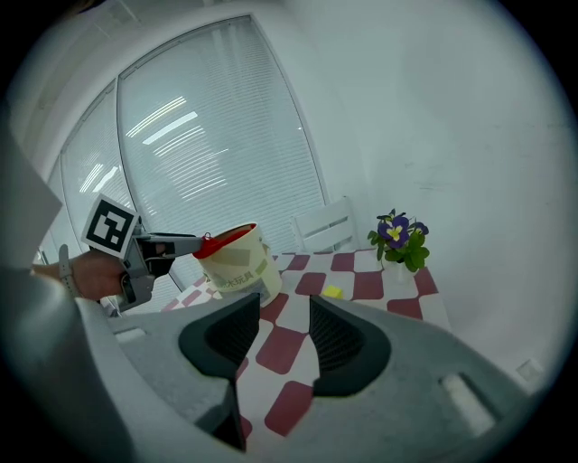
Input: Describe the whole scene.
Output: Two dark gripper fingers point toward a table covered in a red and white checked pattern, with a small yellow block, a cream bucket and a plant with purple and yellow flowers on it. On the left, a person's hand works another gripper that carries a black and white square marker and reaches the bucket's rim. Behind the table are a white chair, a plain pale wall and large windows with blinds.
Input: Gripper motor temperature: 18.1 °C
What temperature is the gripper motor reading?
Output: 18.1 °C
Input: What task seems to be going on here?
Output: Probably putting the yellow block in the bucket
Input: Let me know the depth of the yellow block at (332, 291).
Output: 26 cm from the camera.
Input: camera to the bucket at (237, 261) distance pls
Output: It's roughly 27 cm from the lens.
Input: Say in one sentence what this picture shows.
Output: A wide-angle gripper view shows a table with a red and white checked top, where a second hand-held gripper is at a cream bucket near a small yellow block and a pot of purple flowers.
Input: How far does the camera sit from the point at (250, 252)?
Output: 28 cm from the camera.
